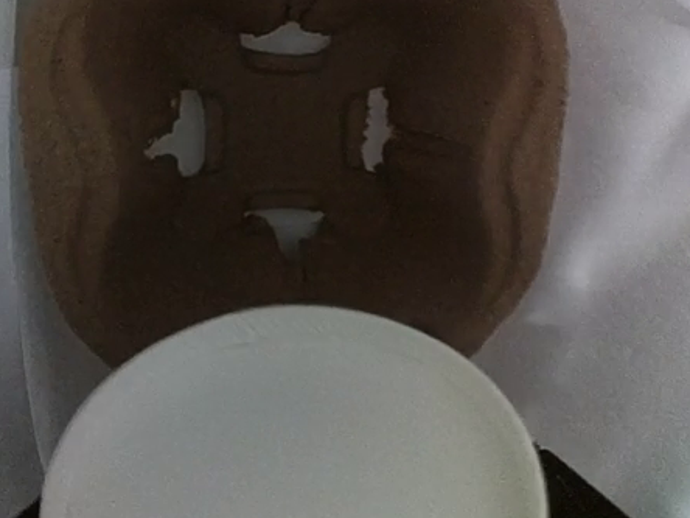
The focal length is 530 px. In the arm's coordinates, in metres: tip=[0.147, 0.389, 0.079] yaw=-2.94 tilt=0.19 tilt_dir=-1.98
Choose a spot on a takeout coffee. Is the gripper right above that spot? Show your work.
Takeout coffee: pixel (294, 465)
Going straight down, the gripper lands at: (296, 327)
Error right in the image ≈ -0.006 m
Error up in the image ≈ 0.028 m, after correcting for the viewing angle (in raw pixels, the point is below the landing spot)
Image right, in the arm's axes = (cos(yaw), sin(yaw)) = (cos(-2.94), sin(-2.94)) = (-0.980, -0.200)
Image up, in the arm's axes = (-sin(yaw), cos(yaw)) = (0.200, -0.980)
Move = error right * image right + error up * image up = -0.006 * (-0.980, -0.200) + 0.028 * (0.200, -0.980) = (0.011, -0.026) m
New position = tip + move = (0.147, 0.389) + (0.011, -0.026) = (0.158, 0.363) m
Length of the move = sqrt(0.011^2 + (-0.026)^2) = 0.028 m
Lined up (within 0.02 m)? 0.028 >= 0.02, so no
